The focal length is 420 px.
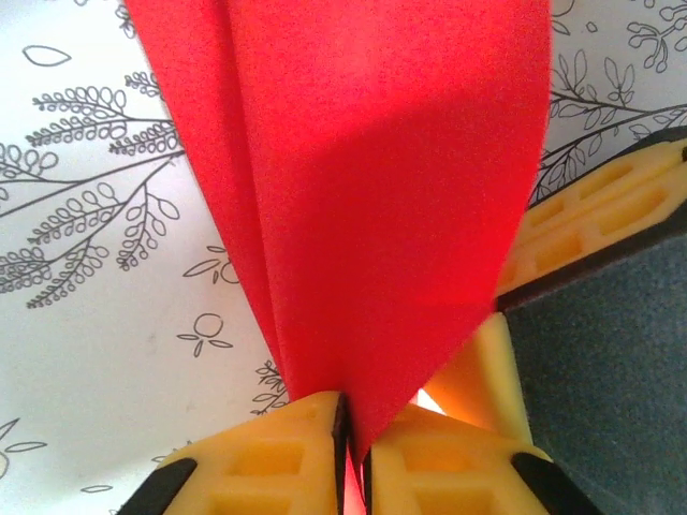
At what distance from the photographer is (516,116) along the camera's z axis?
0.079 meters

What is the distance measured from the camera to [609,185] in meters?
0.079

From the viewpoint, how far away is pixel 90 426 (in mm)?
88

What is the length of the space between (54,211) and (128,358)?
33 mm

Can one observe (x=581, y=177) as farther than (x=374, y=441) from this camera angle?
Yes

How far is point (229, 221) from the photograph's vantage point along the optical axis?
0.281 ft

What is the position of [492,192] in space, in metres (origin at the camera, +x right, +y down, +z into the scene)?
(0.026, -0.012, 0.076)

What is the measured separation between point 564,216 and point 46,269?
0.328 ft

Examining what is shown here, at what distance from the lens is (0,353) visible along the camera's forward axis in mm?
81

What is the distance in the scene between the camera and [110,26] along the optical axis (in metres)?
0.075

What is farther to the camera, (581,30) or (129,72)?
(581,30)

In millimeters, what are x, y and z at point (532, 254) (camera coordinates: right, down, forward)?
(32, -1, 72)

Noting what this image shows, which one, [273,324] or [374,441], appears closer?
[374,441]

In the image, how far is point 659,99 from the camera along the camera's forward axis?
108 mm

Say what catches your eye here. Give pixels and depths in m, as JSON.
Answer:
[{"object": "red paper plane", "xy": [365, 161], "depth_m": 0.083}]

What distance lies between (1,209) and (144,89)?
0.034m

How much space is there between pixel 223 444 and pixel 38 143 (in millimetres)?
64

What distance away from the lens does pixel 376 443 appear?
0.227ft
